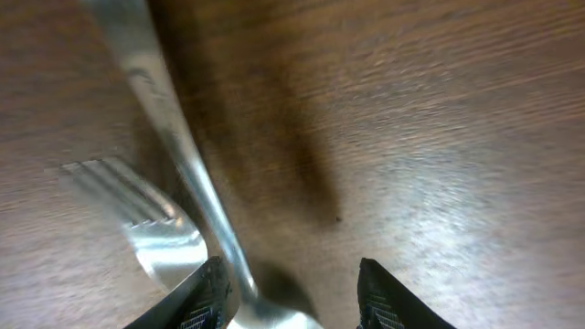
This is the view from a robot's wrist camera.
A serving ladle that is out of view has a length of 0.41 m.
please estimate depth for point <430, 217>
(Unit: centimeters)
~10.5 centimeters.
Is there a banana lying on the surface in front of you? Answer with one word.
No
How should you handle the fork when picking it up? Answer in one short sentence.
Grip it gently away from the tines so they don't bend or scratch the surface.
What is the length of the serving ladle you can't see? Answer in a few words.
0.41 m
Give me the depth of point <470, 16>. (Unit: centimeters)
~7.8 centimeters.
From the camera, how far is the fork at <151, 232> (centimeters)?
~11.0 centimeters.
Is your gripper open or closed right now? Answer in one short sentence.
My gripper is open, with a gap between its two dark fingers.
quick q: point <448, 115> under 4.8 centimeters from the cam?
Nope.
